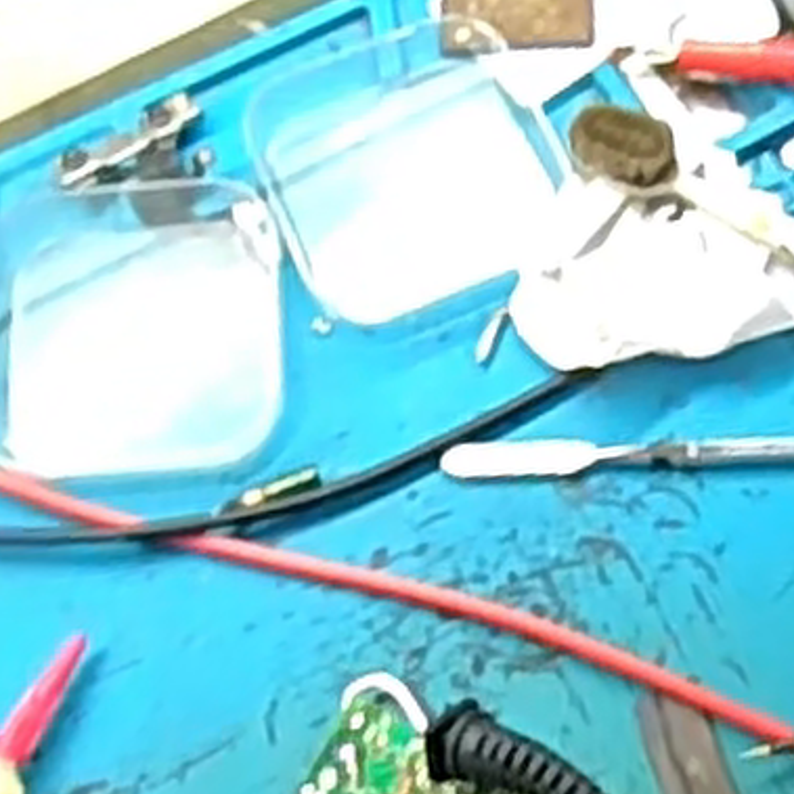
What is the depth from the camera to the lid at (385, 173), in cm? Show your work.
Edges: (280, 229), (548, 120)
Physical size across the line of sight ≈ 6.6 cm
Size in pixels = sqrt((548 - 280)^2 + (229 - 120)^2) = 289 px
Focal length ≈ 1560 px
Depth = focal length * physical size / size in pixels = 1560 * 6.6 / 289 = 35.6 cm
